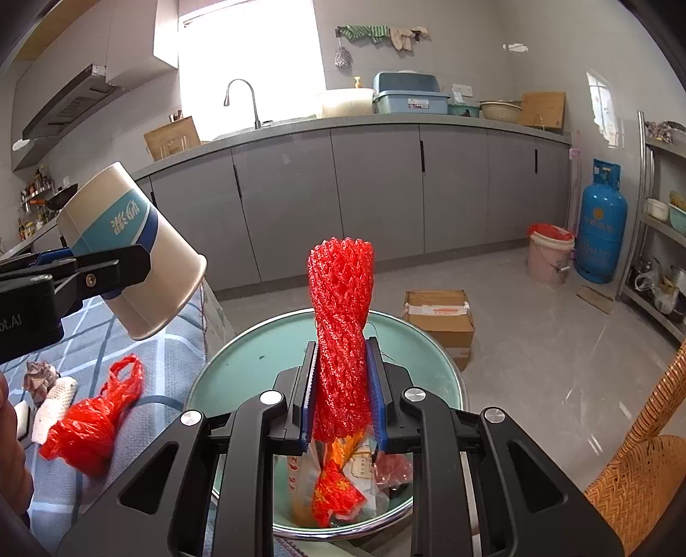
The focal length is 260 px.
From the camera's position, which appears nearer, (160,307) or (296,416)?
(296,416)

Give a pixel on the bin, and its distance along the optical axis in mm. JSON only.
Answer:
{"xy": [257, 360], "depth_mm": 260}

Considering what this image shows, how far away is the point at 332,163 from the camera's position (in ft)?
3.412

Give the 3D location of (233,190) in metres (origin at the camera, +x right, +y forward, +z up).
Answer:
(-0.457, 1.024, 0.390)

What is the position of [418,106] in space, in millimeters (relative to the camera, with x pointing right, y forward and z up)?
(417, 1138, 929)

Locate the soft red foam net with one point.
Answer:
[340,343]

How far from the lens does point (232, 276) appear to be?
3.971 ft

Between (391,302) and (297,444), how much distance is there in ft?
3.554

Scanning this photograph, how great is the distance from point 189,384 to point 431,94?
155.3 centimetres

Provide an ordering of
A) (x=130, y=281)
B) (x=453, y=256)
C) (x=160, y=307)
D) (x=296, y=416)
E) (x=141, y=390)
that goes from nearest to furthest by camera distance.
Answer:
(x=296, y=416) < (x=130, y=281) < (x=160, y=307) < (x=141, y=390) < (x=453, y=256)

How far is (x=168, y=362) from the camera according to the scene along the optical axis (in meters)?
0.218

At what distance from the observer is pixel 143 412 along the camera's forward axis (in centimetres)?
15.2

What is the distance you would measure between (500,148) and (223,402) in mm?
1526

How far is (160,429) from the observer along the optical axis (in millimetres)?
145

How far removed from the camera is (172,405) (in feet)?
0.571

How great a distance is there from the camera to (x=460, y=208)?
3.989 feet

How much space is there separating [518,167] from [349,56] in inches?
47.56

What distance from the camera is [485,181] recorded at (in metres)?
1.159

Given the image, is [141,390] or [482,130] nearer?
[141,390]
